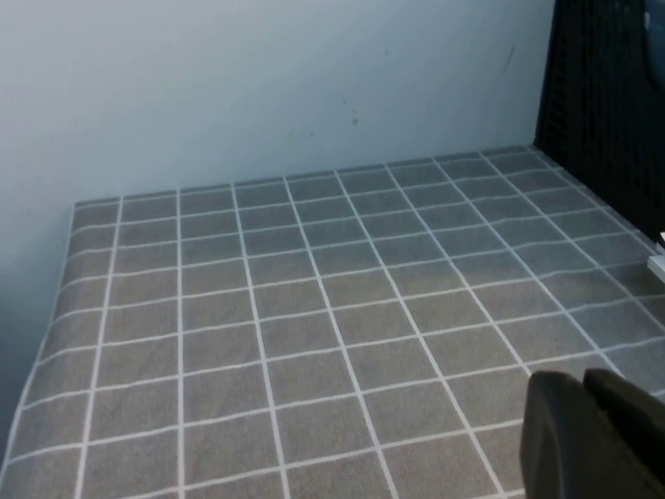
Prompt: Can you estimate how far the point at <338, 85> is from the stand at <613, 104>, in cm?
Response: Close to 24.9 cm.

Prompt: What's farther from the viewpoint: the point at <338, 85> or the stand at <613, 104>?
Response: The point at <338, 85>, I'd say.

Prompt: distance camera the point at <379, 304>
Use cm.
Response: It's roughly 47.0 cm from the lens.

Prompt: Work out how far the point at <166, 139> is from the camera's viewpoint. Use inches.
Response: Roughly 23.9 in.

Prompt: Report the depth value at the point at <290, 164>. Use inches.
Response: The camera is 25.7 in from the point at <290, 164>.

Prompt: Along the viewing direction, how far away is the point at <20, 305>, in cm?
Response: It's roughly 67.0 cm from the lens.

